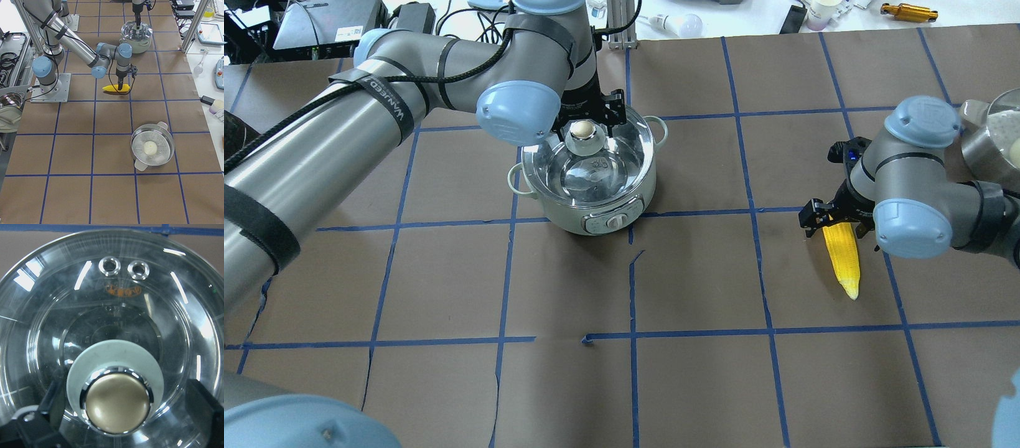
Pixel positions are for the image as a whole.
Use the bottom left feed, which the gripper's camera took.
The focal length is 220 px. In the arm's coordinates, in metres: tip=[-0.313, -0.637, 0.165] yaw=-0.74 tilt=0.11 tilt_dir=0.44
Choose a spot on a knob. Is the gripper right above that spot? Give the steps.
Knob: pixel (117, 403)
Where the gripper would land: (124, 388)
Gap right in the picture ≈ -0.007 m
Gap up in the picture ≈ 0.003 m
Picture right, in the arm's axes = (cos(yaw), sin(yaw)) = (cos(-0.74), sin(-0.74)) = (0.738, -0.674)
Picture up, in the arm's axes = (-sin(yaw), cos(yaw)) = (0.674, 0.738)
Move = gap right * picture right + gap up * picture up = -0.007 * (0.738, -0.674) + 0.003 * (0.674, 0.738) = (-0.003, 0.007) m
Goal = tip + move = (-0.313, -0.637) + (-0.003, 0.007) = (-0.316, -0.630) m
Distance to move = sqrt((-0.003)^2 + 0.007^2) = 0.008 m
Lined up (within 0.02 m)? 0.008 < 0.02, so yes
